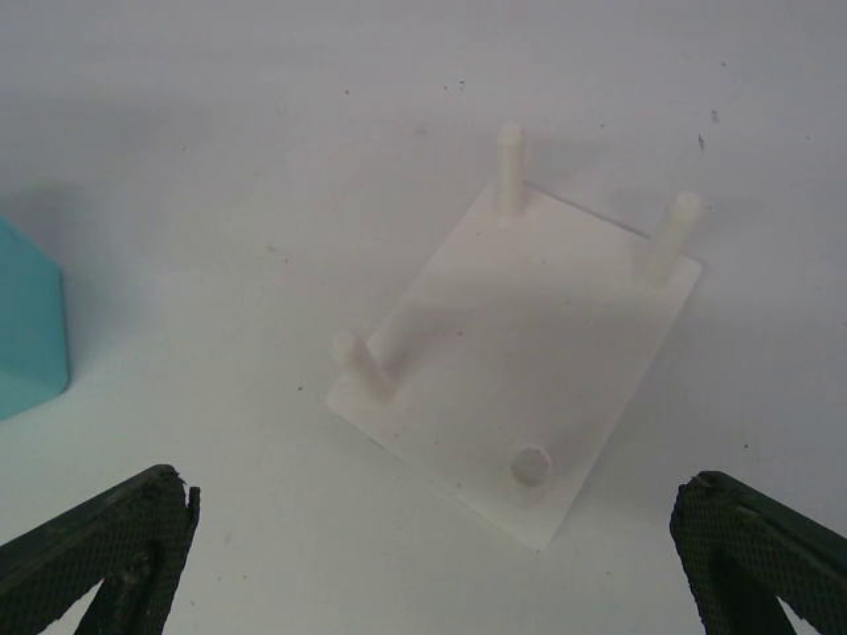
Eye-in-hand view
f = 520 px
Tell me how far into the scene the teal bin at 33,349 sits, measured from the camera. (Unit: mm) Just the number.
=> 272
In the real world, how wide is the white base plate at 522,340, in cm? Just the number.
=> 12.4
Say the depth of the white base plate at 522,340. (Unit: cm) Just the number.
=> 26.0
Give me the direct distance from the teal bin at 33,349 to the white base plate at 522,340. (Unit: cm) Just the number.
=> 25.7
